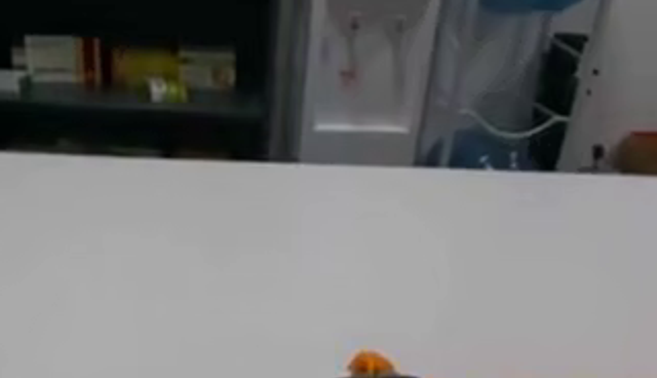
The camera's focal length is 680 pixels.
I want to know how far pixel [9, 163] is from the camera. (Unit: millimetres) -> about 544 millimetres
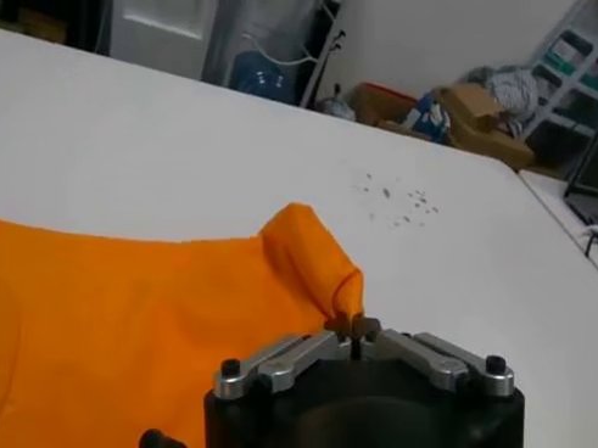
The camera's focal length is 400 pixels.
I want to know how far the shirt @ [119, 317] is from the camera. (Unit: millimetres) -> about 253 millimetres
